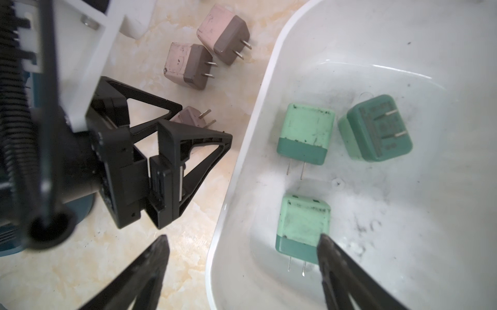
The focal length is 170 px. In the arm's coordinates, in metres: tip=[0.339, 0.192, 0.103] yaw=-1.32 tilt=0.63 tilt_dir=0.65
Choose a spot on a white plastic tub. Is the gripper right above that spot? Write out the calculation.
White plastic tub: at (244, 152)
Spot straight below the gripper: (269, 214)
Error right in the image ≈ -0.008 m
Error up in the image ≈ 0.054 m
Image right, in the arm's axes = (cos(yaw), sin(yaw)) = (cos(-1.32), sin(-1.32)) = (0.248, -0.969)
Image up, in the arm's axes = (-sin(yaw), cos(yaw)) = (0.969, 0.248)
Move = error right × image right + error up × image up = -0.008 × (0.248, -0.969) + 0.054 × (0.969, 0.248) = (0.050, 0.021) m
Goal = tip + move = (0.339, 0.192) + (0.050, 0.021) = (0.389, 0.213) m
Distance to move = √(0.050² + 0.021²) = 0.054 m
Lined up (within 0.02 m)? 0.054 ≥ 0.02, so no
